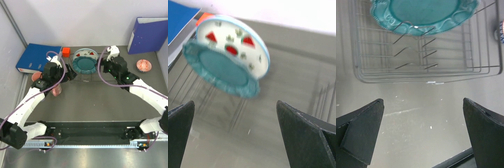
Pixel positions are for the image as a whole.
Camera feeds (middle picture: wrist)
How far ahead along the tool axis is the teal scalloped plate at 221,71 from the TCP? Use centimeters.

16.7 cm

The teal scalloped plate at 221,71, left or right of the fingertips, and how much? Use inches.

1.5 in to the left

